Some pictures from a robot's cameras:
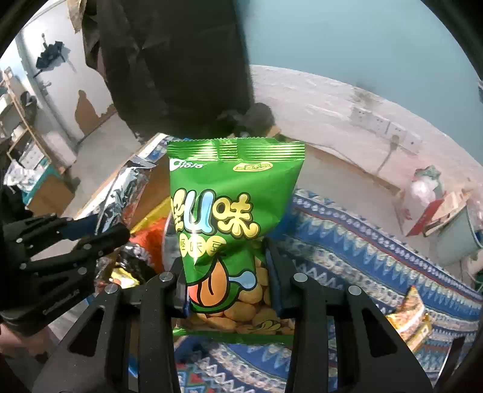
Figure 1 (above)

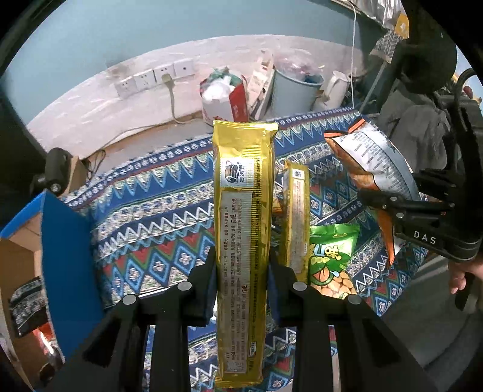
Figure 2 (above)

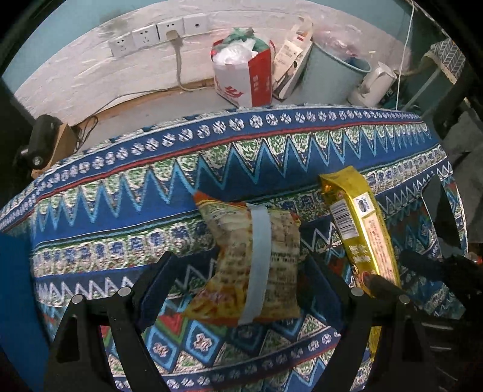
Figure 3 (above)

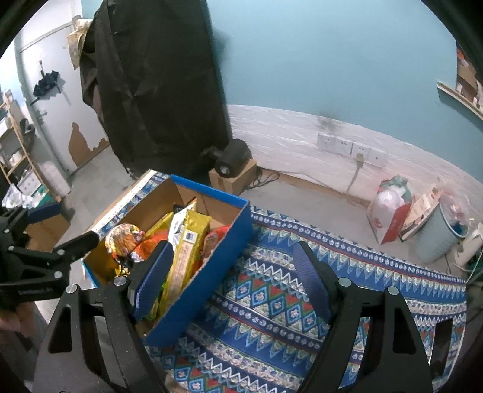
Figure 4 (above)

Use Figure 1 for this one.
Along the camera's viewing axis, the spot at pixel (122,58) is 417mm out.
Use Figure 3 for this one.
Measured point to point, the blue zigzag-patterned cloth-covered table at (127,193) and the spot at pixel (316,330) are 199mm apart.
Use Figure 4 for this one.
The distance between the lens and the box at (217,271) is 306mm.
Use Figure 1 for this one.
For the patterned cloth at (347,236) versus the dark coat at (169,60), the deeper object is the dark coat.
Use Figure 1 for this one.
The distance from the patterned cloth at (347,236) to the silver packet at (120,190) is 315mm.
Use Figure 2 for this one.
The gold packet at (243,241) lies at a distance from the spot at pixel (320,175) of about 265mm.
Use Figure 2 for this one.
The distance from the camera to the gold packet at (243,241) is 96mm.
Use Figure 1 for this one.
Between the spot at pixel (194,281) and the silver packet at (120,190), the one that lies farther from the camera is the silver packet at (120,190).
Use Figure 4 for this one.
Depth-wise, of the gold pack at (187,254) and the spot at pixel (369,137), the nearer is the gold pack at (187,254).
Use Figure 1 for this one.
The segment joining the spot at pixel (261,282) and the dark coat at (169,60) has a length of 647mm.
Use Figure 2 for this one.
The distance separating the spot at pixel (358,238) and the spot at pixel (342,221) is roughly 41mm.
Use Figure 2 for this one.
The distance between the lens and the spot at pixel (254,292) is 95mm.
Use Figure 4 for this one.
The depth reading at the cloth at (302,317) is 264mm.
